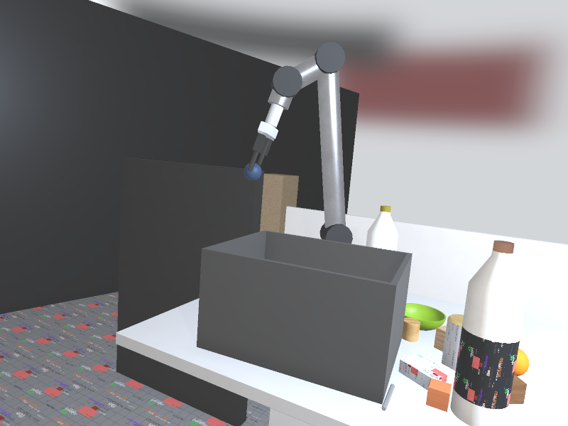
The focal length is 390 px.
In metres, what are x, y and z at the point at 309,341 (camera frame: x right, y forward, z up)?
(0.048, 0.733, -0.244)

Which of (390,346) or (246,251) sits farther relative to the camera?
(246,251)

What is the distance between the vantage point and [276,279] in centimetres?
74.9

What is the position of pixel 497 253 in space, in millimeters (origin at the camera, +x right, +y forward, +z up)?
(352, 635, -67)

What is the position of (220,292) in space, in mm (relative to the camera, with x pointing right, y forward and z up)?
(-133, 803, -165)

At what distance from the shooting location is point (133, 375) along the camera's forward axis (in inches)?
88.84

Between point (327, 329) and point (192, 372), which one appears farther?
point (192, 372)

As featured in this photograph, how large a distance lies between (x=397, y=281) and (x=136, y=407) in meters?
1.884

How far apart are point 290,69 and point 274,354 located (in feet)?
2.659

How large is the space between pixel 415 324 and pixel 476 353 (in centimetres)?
31.2

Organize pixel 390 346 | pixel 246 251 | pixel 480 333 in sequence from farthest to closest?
pixel 246 251, pixel 390 346, pixel 480 333

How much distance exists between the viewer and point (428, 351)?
90.6 centimetres

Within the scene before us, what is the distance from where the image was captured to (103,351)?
2556 mm

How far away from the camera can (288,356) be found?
0.753 metres

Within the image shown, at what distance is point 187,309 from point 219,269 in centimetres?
31.0

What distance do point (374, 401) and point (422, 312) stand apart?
47.2 cm

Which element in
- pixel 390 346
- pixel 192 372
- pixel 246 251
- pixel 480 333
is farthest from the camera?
pixel 246 251

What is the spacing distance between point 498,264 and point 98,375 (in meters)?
2.365

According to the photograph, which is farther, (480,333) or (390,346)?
(390,346)

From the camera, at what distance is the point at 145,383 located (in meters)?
2.213

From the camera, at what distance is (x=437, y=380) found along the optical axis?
0.716 meters

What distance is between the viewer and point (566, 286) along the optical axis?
116.2 centimetres

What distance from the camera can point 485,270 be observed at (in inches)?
25.26
